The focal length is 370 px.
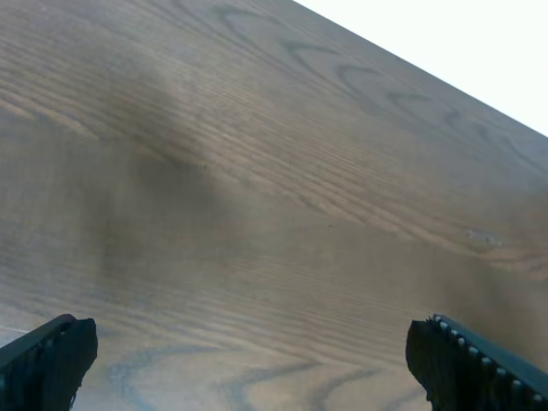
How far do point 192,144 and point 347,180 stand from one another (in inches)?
8.63

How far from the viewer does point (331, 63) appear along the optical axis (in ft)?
1.914

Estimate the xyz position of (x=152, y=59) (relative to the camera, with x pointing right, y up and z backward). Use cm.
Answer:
(-14.5, 17.3, -43.3)

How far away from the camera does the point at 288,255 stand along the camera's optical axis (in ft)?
1.426

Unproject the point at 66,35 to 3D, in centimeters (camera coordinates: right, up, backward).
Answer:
(-22.8, 18.6, -39.2)

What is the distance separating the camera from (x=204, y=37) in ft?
1.583

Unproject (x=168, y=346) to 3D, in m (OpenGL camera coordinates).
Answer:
(-0.099, -0.132, -0.341)

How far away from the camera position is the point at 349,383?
0.418 m

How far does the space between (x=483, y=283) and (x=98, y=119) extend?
1.903ft

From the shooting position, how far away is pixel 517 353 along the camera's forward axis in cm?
56.2

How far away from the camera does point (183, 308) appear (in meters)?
0.359

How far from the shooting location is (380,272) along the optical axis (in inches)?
19.33

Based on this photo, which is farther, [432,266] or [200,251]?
[432,266]

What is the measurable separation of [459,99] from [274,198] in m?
0.482

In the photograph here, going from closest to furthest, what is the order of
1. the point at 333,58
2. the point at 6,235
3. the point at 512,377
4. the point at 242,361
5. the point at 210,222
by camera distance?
the point at 512,377, the point at 6,235, the point at 242,361, the point at 210,222, the point at 333,58

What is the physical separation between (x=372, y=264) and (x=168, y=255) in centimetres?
26.5

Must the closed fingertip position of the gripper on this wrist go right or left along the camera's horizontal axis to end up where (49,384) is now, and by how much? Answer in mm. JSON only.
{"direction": "left", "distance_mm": 43}

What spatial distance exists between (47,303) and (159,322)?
3.85 inches

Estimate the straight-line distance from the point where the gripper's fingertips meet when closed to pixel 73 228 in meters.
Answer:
0.300

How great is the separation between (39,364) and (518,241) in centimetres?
75.2

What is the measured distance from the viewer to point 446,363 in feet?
0.283

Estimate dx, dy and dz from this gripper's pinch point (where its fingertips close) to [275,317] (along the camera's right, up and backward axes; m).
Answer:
(0.007, -0.088, -0.306)

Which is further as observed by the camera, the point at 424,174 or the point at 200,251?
the point at 424,174

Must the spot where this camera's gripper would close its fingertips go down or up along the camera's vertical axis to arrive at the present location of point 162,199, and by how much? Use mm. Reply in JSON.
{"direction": "up", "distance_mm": 41}

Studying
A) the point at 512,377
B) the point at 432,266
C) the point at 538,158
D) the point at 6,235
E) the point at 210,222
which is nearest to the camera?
the point at 512,377

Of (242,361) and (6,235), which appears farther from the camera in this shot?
(242,361)

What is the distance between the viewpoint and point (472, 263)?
0.582m
